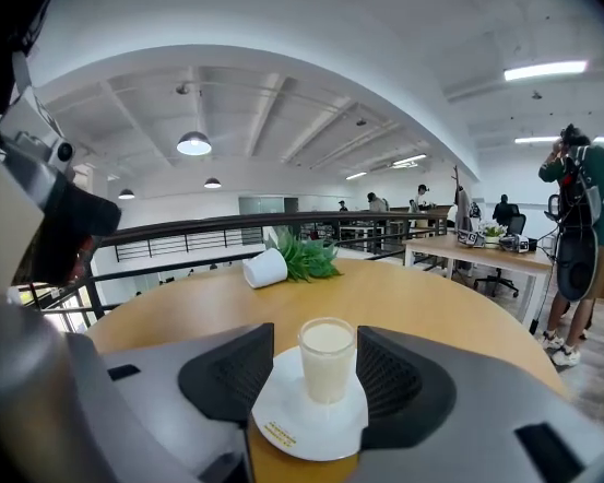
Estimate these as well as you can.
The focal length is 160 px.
- How far off is point (x=216, y=287) from whoever took this picture?
[1] 130 mm [2] 471 mm [3] 307 mm [4] 200 mm
- 2
- Tell me whether the cup at (x=329, y=367) is closer to the camera than point (x=164, y=233).
[1] Yes [2] No
- 1
- point (x=226, y=289) or point (x=305, y=104) nearer to camera
[1] point (x=226, y=289) [2] point (x=305, y=104)
- 1
- Which one is less deep in the scene, point (x=231, y=181) or point (x=392, y=292)?
[1] point (x=231, y=181) [2] point (x=392, y=292)
- 2
- What is the depth value of point (x=311, y=361)?
[1] 254 mm [2] 124 mm
- 2
- Estimate the true distance between the cup at (x=329, y=367) and point (x=216, y=287).
[1] 287 mm [2] 455 mm
- 2
